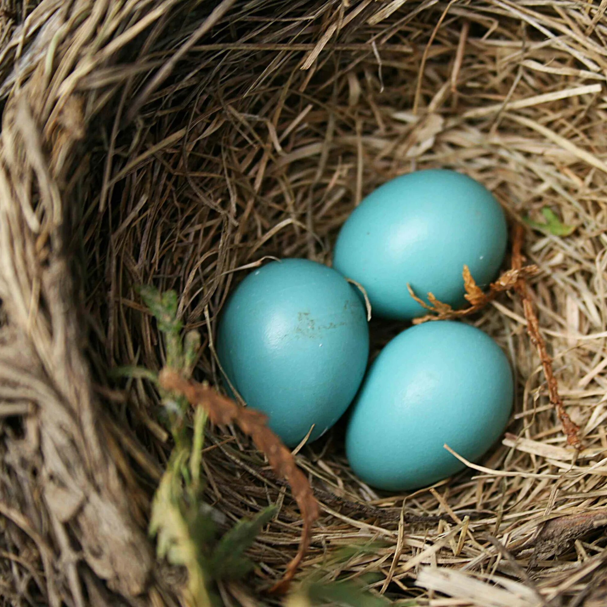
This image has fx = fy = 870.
For a 0.01 m opening, is the speckled blue egg at (294, 345) narrow enough? Answer yes or no.
no
Guess the length of the dry plant stalk at (540, 342). Report lengths in m.
The longest visible dimension of the dry plant stalk at (540, 342) is 0.038 m.
How far do you reckon the dry plant stalk at (540, 342) is from the speckled blue egg at (294, 345) (m)?
The Euclidean distance from the dry plant stalk at (540, 342) to the speckled blue egg at (294, 345) measures 0.042 m.
